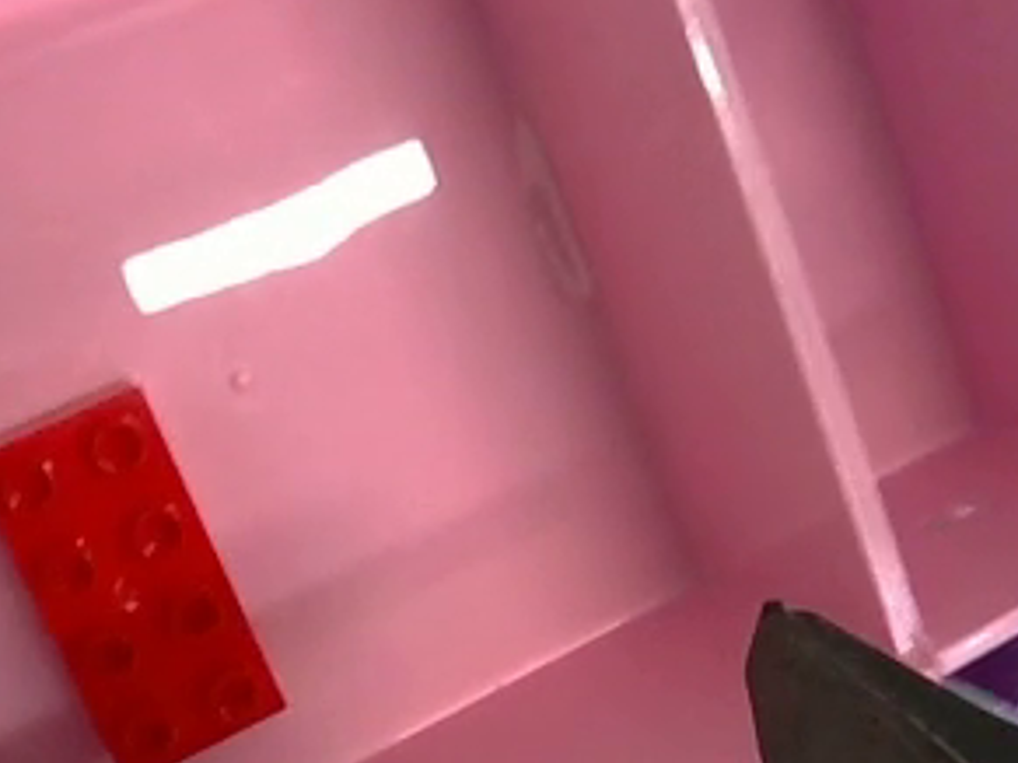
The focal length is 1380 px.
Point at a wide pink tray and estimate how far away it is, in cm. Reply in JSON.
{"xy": [442, 85], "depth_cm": 25.9}
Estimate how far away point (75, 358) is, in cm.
24.6
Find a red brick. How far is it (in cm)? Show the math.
Location: (131, 582)
Endpoints: (49, 419), (206, 751)
Size in pixels = √((206 − 49)² + (751 − 419)²) = 367 px
Physical size ≈ 6.4 cm
Depth = focal length × physical size / size in pixels = 1380 × 6.4 / 367 = 24.1 cm
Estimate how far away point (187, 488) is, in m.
0.236
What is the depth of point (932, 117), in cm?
27.3
